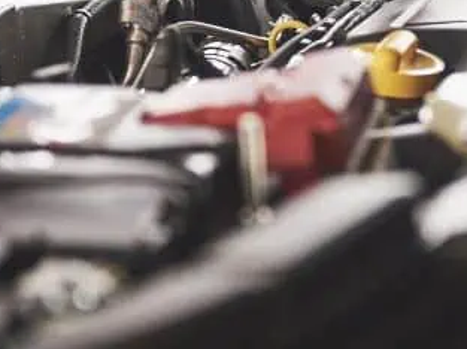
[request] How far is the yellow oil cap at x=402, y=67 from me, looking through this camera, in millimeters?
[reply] 1362 millimeters
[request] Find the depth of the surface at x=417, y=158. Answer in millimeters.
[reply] 1270 millimeters
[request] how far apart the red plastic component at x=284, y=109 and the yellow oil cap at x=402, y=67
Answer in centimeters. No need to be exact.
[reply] 18 centimeters
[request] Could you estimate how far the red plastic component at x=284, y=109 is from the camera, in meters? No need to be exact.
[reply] 1.21 meters
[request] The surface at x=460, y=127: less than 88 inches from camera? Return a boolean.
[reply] True
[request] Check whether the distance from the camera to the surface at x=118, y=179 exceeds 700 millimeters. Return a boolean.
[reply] True
